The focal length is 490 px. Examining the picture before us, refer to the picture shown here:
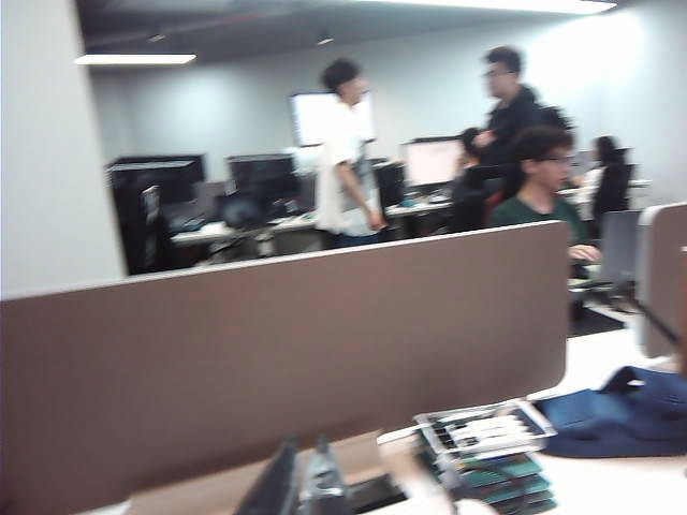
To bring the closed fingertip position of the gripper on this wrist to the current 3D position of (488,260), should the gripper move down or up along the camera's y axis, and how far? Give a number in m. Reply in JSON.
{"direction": "up", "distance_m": 0.036}

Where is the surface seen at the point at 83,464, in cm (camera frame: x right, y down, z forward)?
(-35.6, 27.1, 64.5)

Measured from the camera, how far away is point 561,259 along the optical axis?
0.884 meters

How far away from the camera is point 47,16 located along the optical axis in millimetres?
1966

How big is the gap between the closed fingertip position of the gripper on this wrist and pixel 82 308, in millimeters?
608

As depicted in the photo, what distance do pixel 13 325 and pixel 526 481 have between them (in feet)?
2.243

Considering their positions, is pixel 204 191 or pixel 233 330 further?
pixel 204 191

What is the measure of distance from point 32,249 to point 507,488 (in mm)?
2005

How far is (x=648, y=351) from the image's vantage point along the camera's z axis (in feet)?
3.307

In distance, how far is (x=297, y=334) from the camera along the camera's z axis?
0.721 metres

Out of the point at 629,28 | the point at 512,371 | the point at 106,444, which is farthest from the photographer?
the point at 629,28

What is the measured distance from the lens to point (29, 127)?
6.368ft

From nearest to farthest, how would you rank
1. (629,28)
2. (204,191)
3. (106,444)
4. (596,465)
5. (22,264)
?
1. (106,444)
2. (596,465)
3. (22,264)
4. (204,191)
5. (629,28)

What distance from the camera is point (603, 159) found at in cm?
459.0

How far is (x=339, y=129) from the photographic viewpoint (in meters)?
2.883

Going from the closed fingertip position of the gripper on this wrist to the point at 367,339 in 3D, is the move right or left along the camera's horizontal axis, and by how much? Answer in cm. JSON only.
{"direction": "right", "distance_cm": 3.3}

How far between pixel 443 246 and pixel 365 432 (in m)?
0.331

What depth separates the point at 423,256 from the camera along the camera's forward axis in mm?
775

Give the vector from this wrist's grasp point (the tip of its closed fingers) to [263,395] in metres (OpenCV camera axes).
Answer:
(-0.122, 0.163, 0.624)

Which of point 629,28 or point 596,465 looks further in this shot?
point 629,28

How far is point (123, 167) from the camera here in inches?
156.42

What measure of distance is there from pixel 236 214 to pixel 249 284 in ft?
10.970

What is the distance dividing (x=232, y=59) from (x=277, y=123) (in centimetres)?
71.8

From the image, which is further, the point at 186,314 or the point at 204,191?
the point at 204,191

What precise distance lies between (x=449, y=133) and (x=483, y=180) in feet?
8.965

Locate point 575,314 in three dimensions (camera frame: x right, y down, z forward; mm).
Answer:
(608, 153, 1333)

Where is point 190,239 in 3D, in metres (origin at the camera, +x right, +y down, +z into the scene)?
(-1.215, -0.143, 3.657)
